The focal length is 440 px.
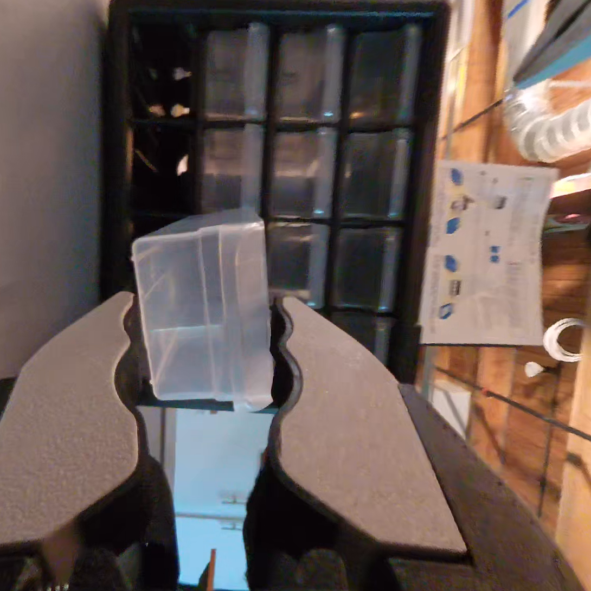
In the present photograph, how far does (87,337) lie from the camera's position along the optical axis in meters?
0.096

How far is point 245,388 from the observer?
0.437 ft

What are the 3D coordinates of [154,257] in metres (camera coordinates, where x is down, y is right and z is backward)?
(-0.011, -0.042, -0.123)

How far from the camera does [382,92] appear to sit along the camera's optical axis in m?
0.303

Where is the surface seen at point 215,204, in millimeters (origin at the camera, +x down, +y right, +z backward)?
(-60, -58, -294)

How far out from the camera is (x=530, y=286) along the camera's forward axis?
0.806m

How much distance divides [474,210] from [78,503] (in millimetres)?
780

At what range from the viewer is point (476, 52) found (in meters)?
5.056

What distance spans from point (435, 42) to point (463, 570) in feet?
0.999

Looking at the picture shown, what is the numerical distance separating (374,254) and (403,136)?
2.91 inches

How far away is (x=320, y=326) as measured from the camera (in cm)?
11.5

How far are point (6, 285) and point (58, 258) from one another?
5.6 cm

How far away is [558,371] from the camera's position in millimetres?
4026

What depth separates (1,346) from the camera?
0.504ft

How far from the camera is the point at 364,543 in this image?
0.210 ft

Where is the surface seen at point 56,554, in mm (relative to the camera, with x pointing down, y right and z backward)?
(37, -35, -54)
